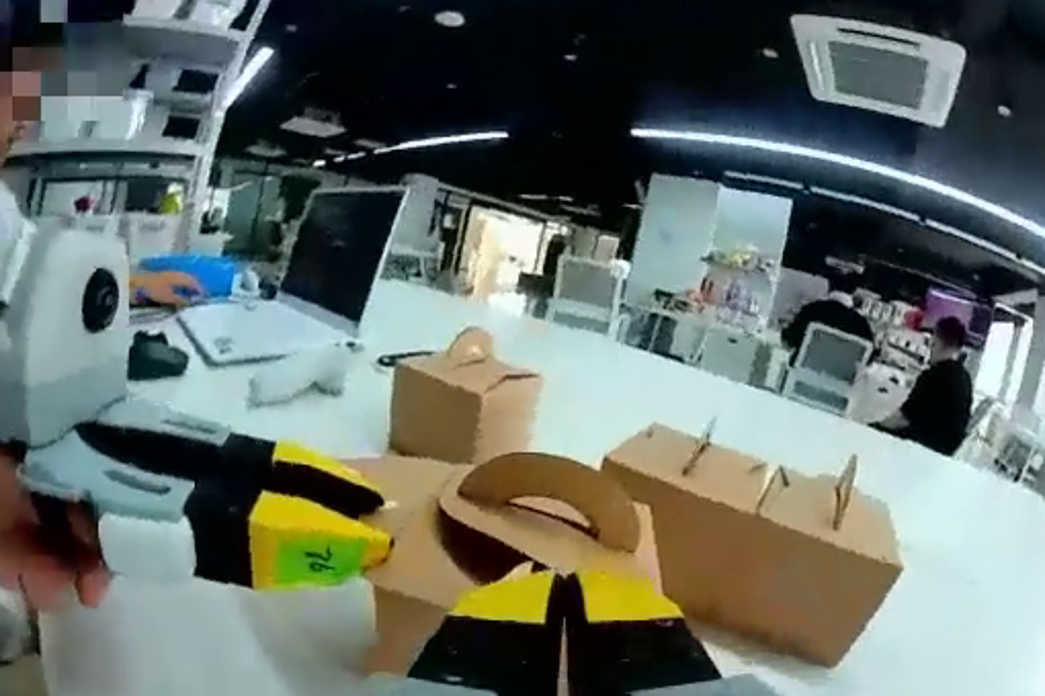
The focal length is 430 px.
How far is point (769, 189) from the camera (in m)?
4.334
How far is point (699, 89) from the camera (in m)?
2.744
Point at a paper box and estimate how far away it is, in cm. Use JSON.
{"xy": [462, 531], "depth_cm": 15.3}
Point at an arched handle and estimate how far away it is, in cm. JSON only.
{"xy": [503, 480], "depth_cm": 15.5}
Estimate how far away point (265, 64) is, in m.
2.692
